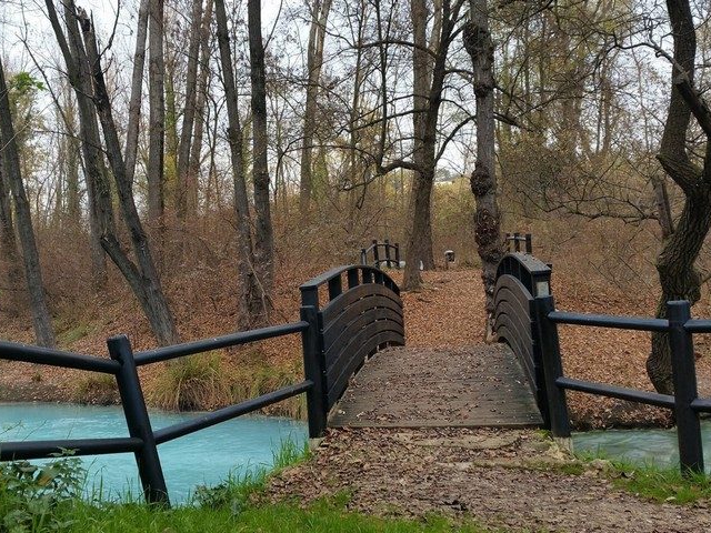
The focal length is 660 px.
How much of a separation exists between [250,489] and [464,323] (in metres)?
12.3

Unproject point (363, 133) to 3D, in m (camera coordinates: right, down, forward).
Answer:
(0.25, -3.98, 19.91)

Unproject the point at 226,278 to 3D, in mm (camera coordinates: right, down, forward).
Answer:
(-3345, 302, 17113)

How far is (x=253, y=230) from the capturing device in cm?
1591

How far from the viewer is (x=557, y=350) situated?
5217 millimetres

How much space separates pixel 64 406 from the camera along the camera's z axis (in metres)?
13.5

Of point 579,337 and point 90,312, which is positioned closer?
point 579,337

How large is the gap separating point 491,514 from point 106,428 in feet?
30.6

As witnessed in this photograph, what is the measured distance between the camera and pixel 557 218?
19.3 metres

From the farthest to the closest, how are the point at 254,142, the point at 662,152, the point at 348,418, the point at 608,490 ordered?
the point at 254,142 → the point at 662,152 → the point at 348,418 → the point at 608,490

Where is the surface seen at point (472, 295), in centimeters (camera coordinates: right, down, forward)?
(330, 83, 1873)

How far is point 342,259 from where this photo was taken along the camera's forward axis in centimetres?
1870

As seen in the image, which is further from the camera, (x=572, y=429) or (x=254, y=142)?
(x=254, y=142)

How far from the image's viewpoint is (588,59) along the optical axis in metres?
12.8

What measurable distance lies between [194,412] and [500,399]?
7.49 metres

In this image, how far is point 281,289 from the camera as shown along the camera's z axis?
17.0m

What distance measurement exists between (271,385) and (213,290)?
5.44 m

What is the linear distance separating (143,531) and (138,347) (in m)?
14.2

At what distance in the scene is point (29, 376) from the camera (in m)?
15.4

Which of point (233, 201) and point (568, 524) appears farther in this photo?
point (233, 201)

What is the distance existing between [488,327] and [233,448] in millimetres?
6010

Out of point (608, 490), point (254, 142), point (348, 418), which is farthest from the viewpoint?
point (254, 142)

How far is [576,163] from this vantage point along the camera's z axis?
16281 millimetres
